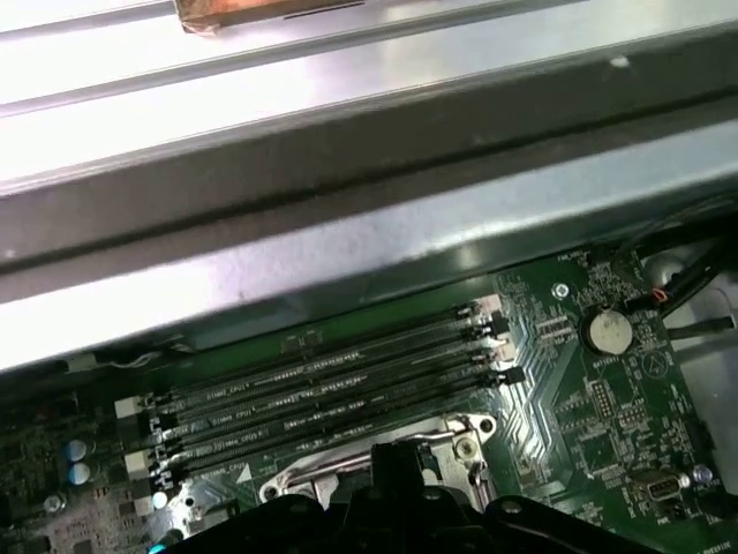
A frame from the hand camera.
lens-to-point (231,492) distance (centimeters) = 19
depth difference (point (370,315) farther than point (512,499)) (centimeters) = 9
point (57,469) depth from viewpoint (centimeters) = 18
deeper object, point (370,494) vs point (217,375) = point (217,375)
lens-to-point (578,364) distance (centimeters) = 21
